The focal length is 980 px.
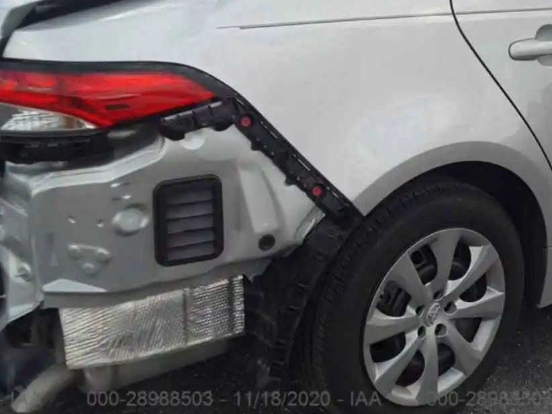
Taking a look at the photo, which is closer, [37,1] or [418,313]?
[37,1]

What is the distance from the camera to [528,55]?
2604 millimetres

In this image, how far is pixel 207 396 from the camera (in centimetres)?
300

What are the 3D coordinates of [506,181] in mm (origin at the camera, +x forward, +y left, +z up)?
(2726, -654, 71)

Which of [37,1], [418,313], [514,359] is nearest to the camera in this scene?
[37,1]

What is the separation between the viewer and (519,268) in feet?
9.07

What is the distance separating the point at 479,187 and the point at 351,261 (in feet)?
1.70

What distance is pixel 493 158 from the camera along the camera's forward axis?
2.56m

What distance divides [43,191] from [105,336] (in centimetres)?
36

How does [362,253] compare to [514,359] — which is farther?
[514,359]

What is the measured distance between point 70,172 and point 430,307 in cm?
101

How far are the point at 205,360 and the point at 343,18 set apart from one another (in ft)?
3.51

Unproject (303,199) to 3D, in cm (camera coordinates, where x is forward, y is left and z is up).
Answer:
(231, -7, 2)

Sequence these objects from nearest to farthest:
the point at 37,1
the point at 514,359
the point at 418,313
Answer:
1. the point at 37,1
2. the point at 418,313
3. the point at 514,359

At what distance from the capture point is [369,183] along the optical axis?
235 centimetres

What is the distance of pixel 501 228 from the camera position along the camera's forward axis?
8.73 feet

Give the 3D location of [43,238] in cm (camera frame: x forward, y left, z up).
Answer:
(222, 50, -7)

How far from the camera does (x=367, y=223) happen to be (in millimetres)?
2418

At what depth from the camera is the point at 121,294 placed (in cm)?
226

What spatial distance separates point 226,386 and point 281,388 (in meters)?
0.50

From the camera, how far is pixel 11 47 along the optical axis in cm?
222

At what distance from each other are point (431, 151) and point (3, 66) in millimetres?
1010
